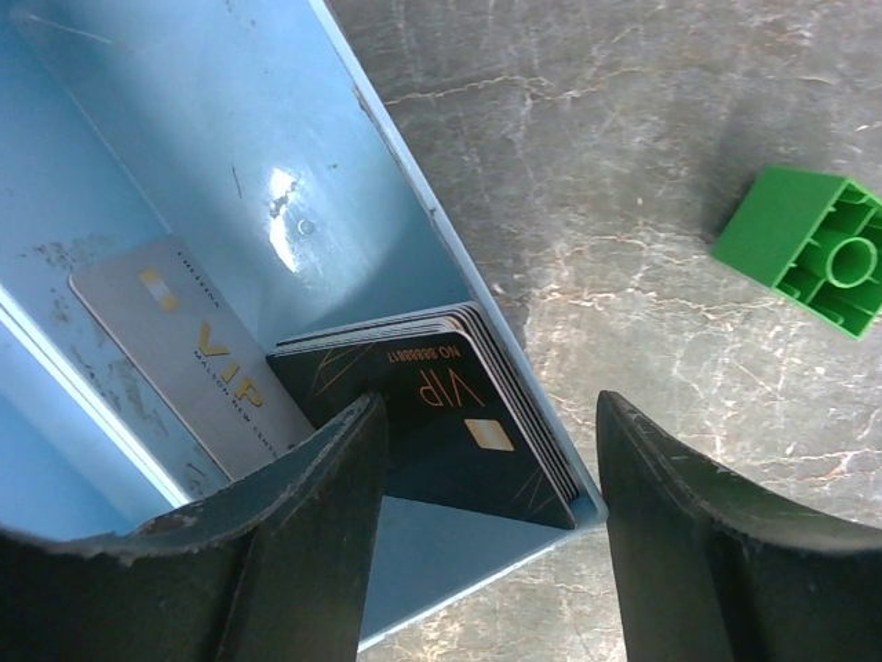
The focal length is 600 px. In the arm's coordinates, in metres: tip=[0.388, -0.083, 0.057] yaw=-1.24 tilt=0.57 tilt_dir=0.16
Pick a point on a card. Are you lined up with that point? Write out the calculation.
Card: pixel (146, 290)
Where the gripper would land: (490, 407)
Gap right in the picture ≈ -0.082 m
Gap up in the picture ≈ 0.030 m
Picture right, in the arm's axes = (cos(yaw), sin(yaw)) = (cos(-1.24), sin(-1.24)) = (0.325, -0.946)
Picture up, in the arm's axes = (-sin(yaw), cos(yaw)) = (0.946, 0.325)
Move = gap right * picture right + gap up * picture up = -0.082 * (0.325, -0.946) + 0.030 * (0.946, 0.325) = (0.002, 0.087) m
New position = tip + move = (0.388, -0.083) + (0.002, 0.087) = (0.390, 0.004) m
Distance to move = sqrt(0.002^2 + 0.087^2) = 0.087 m
Lined up (within 0.02 m)? 0.087 >= 0.02, so no
